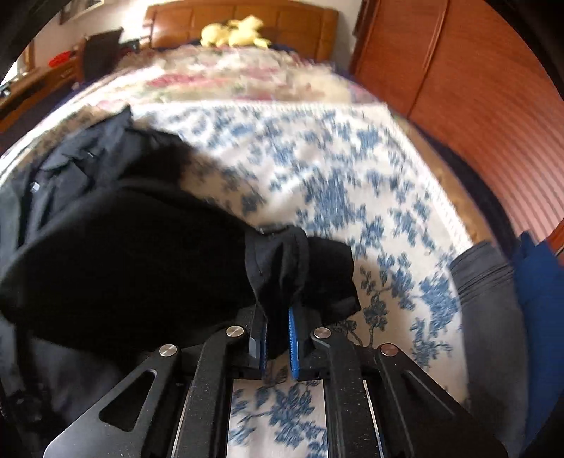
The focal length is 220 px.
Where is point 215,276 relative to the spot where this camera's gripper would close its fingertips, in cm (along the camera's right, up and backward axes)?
(-4.3, 0.7, -1.3)

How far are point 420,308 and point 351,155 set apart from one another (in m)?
0.253

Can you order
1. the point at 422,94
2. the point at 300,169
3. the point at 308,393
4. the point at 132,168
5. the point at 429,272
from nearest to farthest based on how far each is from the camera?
the point at 308,393 → the point at 429,272 → the point at 132,168 → the point at 300,169 → the point at 422,94

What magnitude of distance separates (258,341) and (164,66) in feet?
4.086

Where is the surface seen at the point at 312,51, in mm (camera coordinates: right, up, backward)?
(258, 1304, -1137)

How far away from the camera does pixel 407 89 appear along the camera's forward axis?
1.959ft

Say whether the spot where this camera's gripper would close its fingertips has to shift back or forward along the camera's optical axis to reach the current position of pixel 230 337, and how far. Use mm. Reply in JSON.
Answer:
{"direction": "back", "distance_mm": 59}

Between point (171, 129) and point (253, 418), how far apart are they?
42.3 cm

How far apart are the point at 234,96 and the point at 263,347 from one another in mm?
557

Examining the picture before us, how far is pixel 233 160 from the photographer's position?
0.280 m

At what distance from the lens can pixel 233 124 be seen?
0.351 metres

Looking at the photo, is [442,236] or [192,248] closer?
[192,248]

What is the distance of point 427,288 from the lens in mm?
182

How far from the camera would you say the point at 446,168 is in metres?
0.306

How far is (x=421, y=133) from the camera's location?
1.285ft

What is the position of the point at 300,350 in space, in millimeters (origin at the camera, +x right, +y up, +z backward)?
(8, -41, -68)

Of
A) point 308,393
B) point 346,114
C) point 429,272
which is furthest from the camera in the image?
point 346,114

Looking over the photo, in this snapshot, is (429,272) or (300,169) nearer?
(429,272)

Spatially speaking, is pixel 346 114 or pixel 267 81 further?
pixel 267 81

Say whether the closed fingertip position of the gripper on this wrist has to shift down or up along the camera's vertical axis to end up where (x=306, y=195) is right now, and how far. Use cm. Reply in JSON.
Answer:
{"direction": "up", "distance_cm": 8.1}

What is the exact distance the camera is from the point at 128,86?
1.796ft

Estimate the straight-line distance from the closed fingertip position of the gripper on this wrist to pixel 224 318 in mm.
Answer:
54

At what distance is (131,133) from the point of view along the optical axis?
0.855 ft

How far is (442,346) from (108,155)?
0.479 m

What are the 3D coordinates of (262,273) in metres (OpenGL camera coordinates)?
(-0.006, -0.018, -0.097)

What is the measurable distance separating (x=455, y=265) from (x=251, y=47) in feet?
4.782

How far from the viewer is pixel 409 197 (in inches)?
10.42
